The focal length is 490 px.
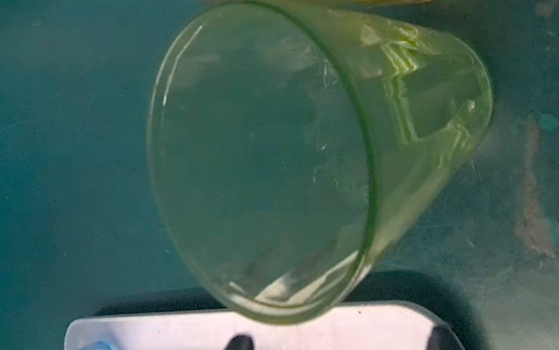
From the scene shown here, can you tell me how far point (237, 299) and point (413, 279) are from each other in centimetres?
14.9

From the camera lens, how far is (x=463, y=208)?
24.2 centimetres

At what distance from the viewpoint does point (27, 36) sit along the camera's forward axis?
50.3 centimetres

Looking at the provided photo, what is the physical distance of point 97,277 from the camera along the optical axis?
472 millimetres

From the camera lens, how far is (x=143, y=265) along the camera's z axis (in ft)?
1.395

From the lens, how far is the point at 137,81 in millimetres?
397

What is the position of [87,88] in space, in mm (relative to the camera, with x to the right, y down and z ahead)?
(-167, -75, 444)

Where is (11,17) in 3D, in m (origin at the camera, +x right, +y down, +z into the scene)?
(-0.277, -0.157, 0.521)

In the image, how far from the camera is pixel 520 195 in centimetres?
22.3

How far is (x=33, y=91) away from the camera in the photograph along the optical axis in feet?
1.666

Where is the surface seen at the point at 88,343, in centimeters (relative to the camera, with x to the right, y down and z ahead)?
(-16.2, 13.1, 47.9)

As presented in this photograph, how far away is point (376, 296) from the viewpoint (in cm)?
28.7

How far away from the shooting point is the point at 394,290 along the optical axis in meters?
0.277
